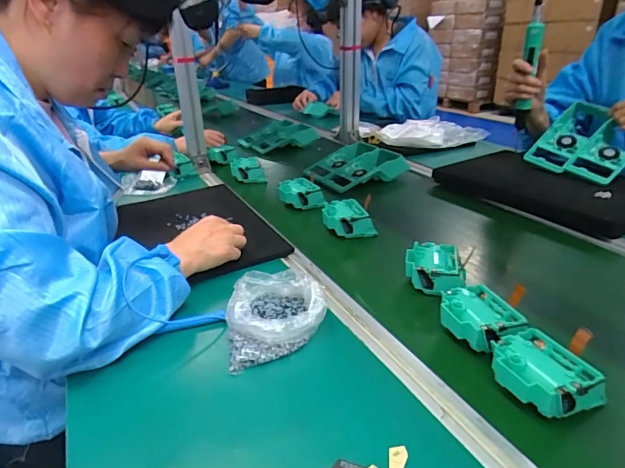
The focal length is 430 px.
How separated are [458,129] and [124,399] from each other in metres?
1.17

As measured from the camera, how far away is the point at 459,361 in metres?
0.47

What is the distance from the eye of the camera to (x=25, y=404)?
504 mm

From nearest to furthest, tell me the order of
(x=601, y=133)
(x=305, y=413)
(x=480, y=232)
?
(x=305, y=413) → (x=480, y=232) → (x=601, y=133)

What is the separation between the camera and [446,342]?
496mm

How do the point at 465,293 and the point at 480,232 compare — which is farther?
the point at 480,232

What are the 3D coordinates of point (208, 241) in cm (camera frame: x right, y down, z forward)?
(-14.2, 1.0, 58.2)

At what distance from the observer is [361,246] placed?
733 millimetres

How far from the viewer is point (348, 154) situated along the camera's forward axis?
105.6 centimetres

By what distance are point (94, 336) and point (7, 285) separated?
9.2 cm

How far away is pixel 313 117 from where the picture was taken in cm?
168.6

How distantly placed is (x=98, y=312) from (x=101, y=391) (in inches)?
3.11

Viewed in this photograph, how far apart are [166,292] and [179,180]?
0.56m

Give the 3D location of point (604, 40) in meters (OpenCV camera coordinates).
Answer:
(0.701, -0.469, 1.101)

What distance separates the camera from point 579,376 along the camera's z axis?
15.67 inches

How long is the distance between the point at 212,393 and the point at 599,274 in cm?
54.8

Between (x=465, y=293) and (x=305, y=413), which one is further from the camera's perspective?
(x=465, y=293)

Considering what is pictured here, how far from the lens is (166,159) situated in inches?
30.22

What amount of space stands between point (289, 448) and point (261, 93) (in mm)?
2019

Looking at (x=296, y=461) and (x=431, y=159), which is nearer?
(x=296, y=461)

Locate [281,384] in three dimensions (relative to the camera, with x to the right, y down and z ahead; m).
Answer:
(-0.032, 0.150, 0.430)

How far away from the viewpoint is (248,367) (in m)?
0.45

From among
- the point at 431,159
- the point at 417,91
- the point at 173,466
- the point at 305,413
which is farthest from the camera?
the point at 417,91
